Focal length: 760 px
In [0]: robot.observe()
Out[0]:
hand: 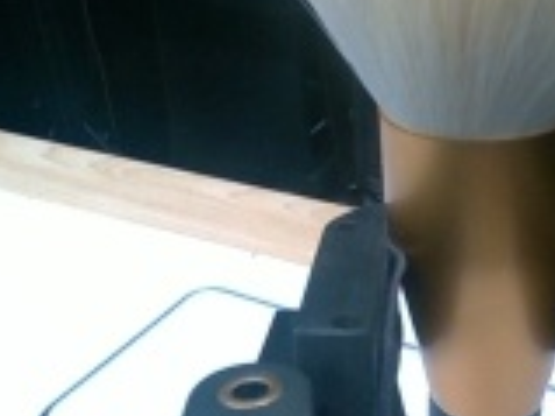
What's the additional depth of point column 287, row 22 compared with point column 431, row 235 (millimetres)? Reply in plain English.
Point column 287, row 22 sits 1501 mm further back.
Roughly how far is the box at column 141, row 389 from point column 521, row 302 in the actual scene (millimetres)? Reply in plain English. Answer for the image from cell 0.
Looks like 272 mm.
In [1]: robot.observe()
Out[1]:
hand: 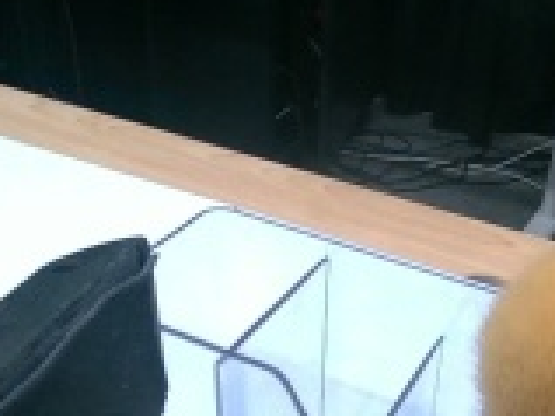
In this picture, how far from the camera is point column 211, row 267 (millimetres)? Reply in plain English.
I'd estimate 259 mm.
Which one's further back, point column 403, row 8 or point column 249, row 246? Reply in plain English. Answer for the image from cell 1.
Point column 403, row 8 sits farther back.
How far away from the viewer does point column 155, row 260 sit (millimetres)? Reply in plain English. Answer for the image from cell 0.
About 430 mm.
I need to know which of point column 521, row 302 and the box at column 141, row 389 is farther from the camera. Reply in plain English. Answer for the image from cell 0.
My answer is the box at column 141, row 389.
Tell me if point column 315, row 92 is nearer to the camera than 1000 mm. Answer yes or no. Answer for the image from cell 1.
No.
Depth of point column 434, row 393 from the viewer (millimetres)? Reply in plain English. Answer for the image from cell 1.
Roughly 235 mm from the viewpoint.
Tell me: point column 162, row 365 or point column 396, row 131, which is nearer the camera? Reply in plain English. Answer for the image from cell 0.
Point column 396, row 131 is the nearer one.
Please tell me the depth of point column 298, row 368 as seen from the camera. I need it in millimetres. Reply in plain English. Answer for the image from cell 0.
It's about 76 mm away.
